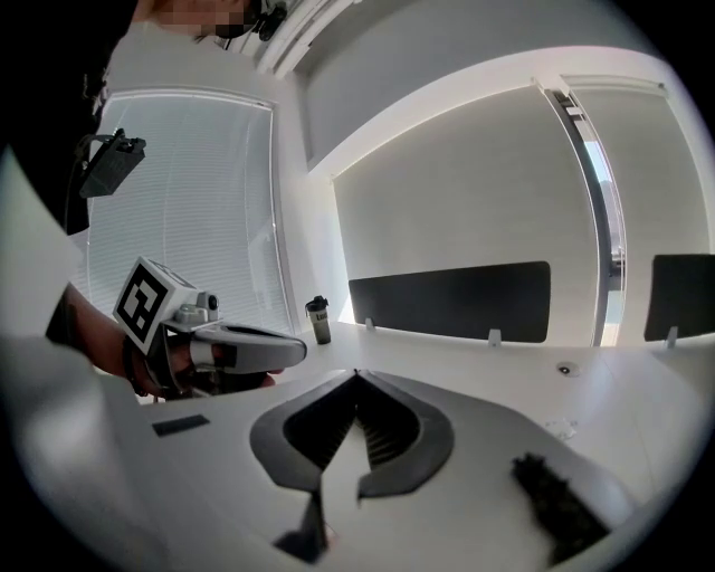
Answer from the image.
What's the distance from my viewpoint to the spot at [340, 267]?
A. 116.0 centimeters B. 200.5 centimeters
A.
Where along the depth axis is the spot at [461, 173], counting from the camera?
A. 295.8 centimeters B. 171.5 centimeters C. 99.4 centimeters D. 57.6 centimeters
D.
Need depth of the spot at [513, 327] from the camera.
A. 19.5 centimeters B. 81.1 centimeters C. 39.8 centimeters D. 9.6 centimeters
C.
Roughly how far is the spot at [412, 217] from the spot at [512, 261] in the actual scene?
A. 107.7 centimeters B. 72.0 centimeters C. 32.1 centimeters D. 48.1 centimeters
D.
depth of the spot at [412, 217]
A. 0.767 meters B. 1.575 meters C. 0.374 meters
A.
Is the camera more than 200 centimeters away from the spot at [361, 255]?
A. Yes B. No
B.
